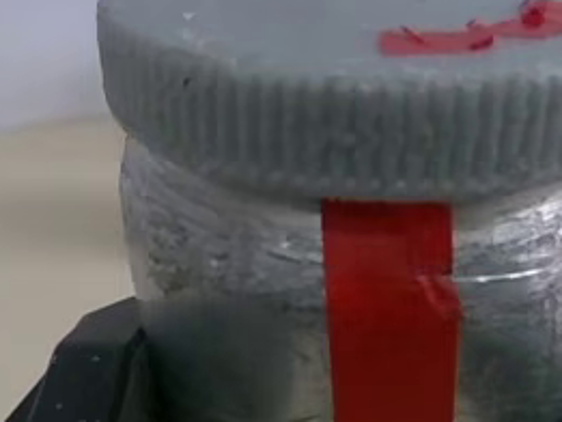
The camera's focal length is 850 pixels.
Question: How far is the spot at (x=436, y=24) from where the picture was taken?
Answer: approximately 0.064m

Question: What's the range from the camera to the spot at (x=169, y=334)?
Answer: approximately 0.073m

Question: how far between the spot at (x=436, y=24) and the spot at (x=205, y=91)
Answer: approximately 0.018m

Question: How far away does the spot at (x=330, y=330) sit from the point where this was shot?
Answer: approximately 0.063m

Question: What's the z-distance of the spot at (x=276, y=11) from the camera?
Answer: approximately 0.066m

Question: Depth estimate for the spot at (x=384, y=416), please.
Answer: approximately 0.065m

